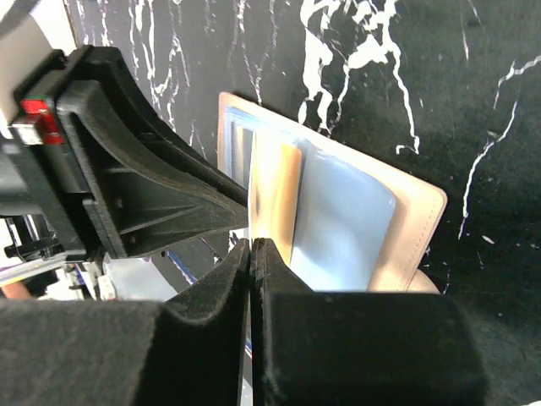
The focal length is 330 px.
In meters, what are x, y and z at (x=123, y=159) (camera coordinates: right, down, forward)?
(-0.067, -0.021, 0.152)

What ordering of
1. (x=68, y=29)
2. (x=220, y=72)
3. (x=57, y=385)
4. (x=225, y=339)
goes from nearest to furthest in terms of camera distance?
(x=57, y=385) → (x=225, y=339) → (x=220, y=72) → (x=68, y=29)

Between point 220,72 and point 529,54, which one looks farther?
point 220,72

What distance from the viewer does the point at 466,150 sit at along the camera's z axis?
0.403 feet

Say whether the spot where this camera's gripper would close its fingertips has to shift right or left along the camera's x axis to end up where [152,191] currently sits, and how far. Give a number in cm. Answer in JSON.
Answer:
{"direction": "left", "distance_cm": 5.6}

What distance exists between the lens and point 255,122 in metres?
0.201

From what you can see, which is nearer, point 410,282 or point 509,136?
point 509,136

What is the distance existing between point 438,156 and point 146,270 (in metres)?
0.493

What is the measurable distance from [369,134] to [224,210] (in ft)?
0.308

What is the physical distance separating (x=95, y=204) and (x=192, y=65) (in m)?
0.141

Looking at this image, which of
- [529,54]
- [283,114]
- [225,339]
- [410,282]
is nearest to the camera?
[225,339]

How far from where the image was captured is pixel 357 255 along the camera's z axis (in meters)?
0.174

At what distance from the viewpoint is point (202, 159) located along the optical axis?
7.97 inches

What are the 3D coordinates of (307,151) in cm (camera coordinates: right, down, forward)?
(2.0, -2.9, 18.0)

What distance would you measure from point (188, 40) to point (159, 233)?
0.147 metres

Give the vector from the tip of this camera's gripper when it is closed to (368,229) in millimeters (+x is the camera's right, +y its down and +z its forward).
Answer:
(56, -5, 14)

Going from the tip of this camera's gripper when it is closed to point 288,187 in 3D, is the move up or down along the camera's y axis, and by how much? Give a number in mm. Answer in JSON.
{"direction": "up", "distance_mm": 27}

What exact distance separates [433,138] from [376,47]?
0.045 m

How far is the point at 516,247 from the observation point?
119mm

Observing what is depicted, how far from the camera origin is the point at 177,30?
25.5 centimetres

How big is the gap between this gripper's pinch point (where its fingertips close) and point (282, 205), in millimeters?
48

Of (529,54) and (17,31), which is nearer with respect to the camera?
(529,54)

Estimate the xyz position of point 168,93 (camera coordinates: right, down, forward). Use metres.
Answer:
(-0.092, -0.101, 0.296)

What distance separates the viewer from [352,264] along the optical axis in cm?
17.9

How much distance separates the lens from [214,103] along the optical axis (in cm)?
24.4

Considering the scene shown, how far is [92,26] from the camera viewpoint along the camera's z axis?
402 millimetres

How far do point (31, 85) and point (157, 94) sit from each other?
188 mm
